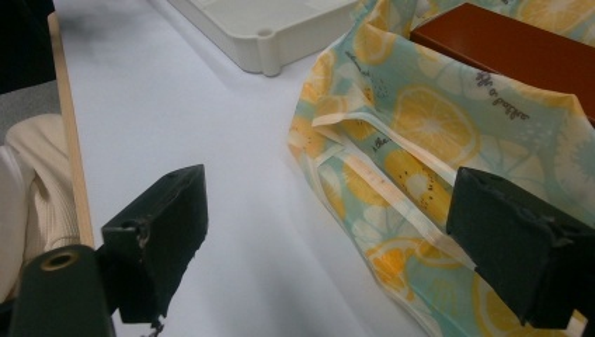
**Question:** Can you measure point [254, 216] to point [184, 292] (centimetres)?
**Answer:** 5.4

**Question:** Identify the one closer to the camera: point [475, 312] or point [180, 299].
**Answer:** point [475, 312]

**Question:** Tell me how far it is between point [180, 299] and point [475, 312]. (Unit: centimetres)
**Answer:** 13.3

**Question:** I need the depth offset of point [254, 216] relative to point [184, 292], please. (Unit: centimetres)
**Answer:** 2.6

